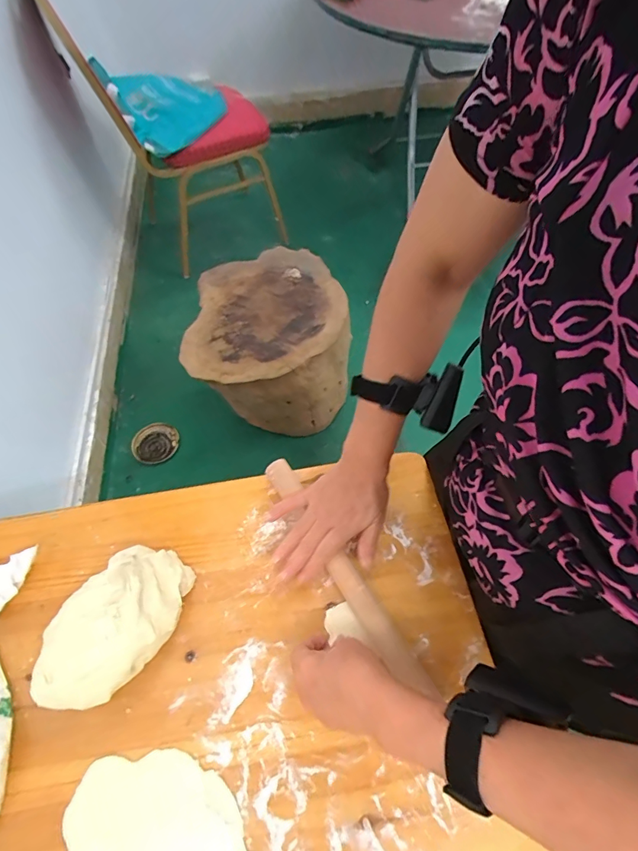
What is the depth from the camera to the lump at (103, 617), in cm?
42.6
